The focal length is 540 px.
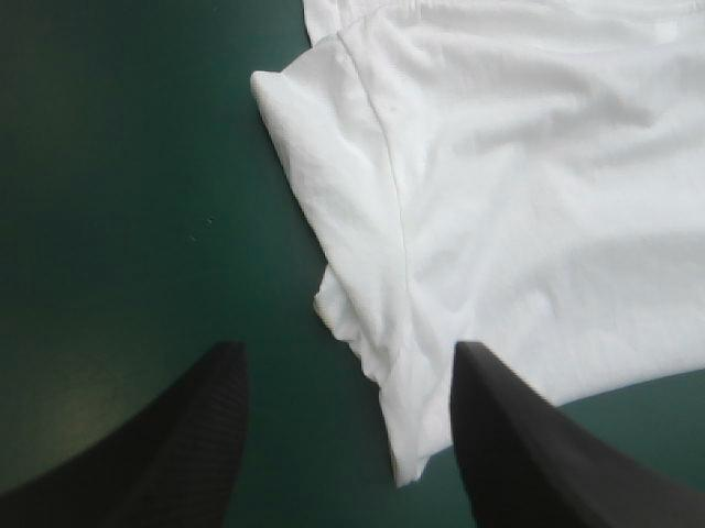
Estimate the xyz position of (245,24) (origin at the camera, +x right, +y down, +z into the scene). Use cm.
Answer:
(-6.2, -12.8, 33.0)

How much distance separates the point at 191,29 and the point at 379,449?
0.266 metres

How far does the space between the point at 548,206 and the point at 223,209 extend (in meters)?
0.187

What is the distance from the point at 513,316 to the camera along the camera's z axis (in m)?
0.306

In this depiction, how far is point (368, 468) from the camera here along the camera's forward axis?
292mm

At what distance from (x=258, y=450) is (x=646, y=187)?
0.868 feet

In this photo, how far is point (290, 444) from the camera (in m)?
0.292

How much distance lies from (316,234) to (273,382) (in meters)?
0.085

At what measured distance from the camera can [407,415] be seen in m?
0.289

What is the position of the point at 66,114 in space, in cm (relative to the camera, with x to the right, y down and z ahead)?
(-16.3, -7.1, 31.9)

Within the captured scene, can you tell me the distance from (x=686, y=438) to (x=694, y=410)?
0.016 m

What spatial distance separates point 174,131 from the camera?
31.9cm

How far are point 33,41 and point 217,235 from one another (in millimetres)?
161

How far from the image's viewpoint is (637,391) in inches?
11.90

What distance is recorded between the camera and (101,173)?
0.313 meters

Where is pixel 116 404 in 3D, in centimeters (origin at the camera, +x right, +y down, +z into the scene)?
(-12.4, 9.0, 29.4)

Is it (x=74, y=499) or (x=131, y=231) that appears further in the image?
(x=131, y=231)

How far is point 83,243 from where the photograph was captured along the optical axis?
1.006ft

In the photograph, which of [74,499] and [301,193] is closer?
[74,499]

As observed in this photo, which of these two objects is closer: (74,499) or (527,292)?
(74,499)

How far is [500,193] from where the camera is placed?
31.7 cm
